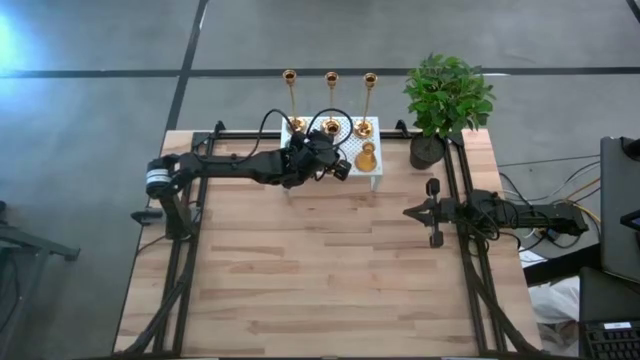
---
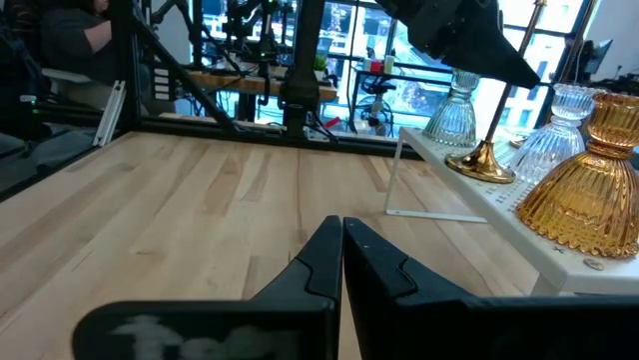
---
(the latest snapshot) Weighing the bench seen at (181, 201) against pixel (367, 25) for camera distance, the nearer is the bench seen at (181, 201).
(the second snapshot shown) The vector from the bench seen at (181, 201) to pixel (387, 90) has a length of 365.9 cm.
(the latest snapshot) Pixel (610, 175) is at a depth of 19.7 cm.
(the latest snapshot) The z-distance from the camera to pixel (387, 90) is 381.9 cm.
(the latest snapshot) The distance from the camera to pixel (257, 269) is 35.3 cm.
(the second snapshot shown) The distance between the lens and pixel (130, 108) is 70.4 cm.
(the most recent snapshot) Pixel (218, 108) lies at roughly 71.5 cm from the camera.
